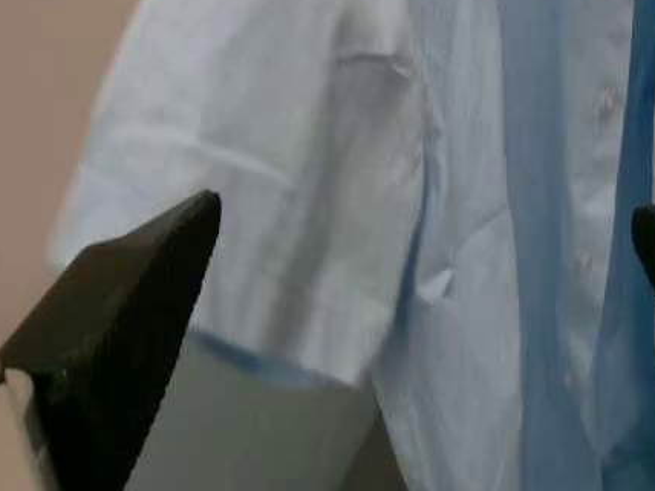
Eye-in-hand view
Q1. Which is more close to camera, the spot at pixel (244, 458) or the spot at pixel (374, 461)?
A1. The spot at pixel (244, 458).

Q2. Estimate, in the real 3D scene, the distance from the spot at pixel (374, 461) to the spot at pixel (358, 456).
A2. 2.7 centimeters.

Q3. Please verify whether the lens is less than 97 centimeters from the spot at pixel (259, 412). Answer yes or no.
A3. Yes.

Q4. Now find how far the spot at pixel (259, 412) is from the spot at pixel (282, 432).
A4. 5.2 centimeters.

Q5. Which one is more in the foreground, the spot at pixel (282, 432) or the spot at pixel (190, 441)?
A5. The spot at pixel (190, 441).

